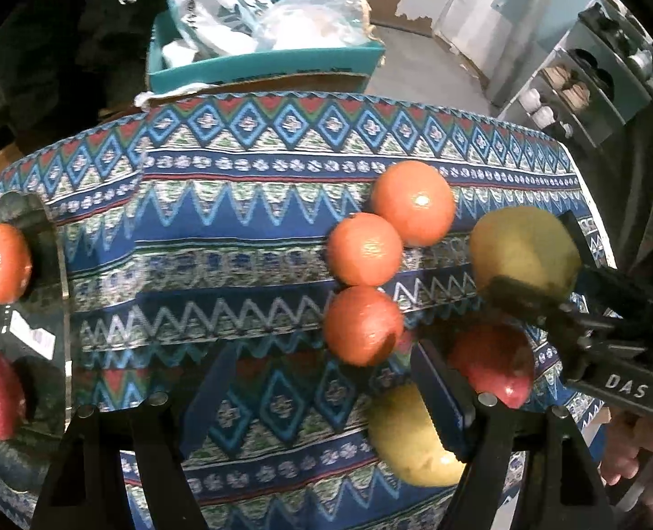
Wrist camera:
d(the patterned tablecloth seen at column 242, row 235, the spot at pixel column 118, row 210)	10.7 cm
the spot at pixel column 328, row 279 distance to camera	18.5 cm
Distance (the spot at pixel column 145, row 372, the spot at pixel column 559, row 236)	24.3 cm
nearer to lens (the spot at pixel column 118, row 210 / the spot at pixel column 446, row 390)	The spot at pixel column 446, row 390
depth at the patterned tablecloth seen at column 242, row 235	17.2 cm
